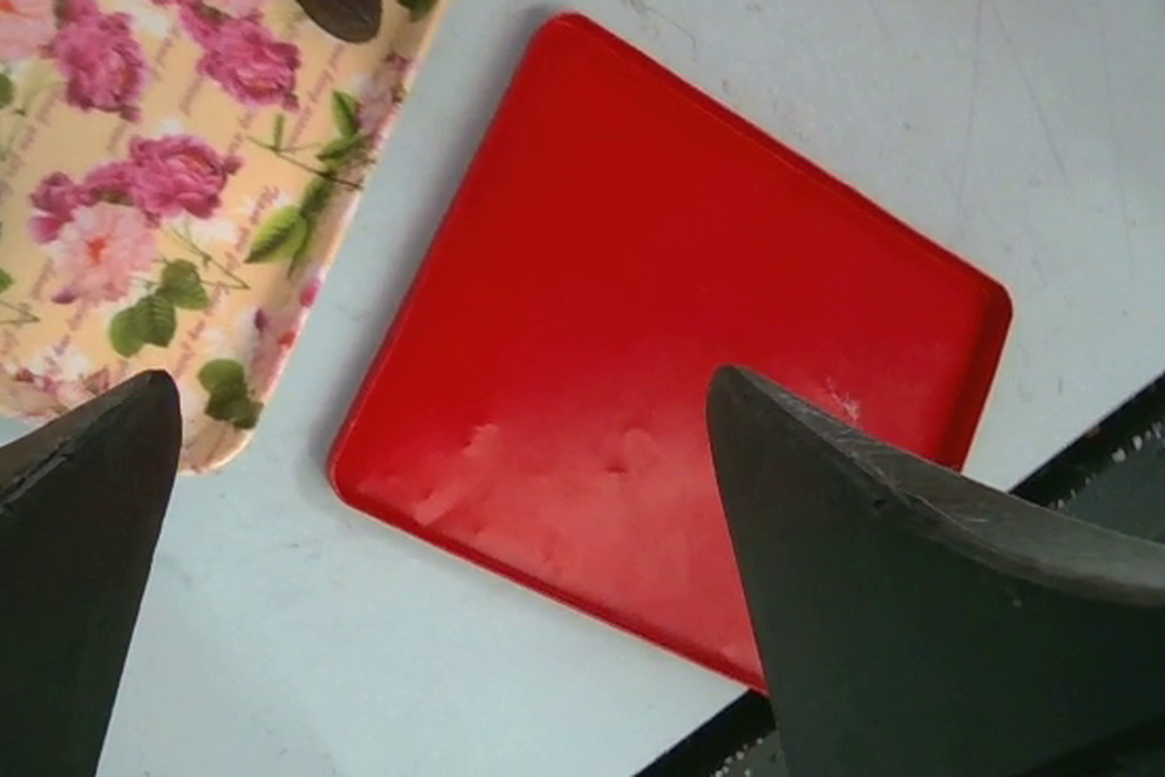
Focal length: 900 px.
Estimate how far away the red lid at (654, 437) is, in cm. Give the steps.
Actual size ≈ 20.2 cm
Endpoints: (571, 604), (795, 156)
Size in pixels = √((795 − 571)² + (604 − 156)²) = 501 px
Distance from the camera = focal length × actual size / size in pixels = 900 × 20.2 / 501 = 36.3 cm
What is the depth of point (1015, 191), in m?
0.41
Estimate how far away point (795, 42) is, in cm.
38.3
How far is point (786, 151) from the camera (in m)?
0.37
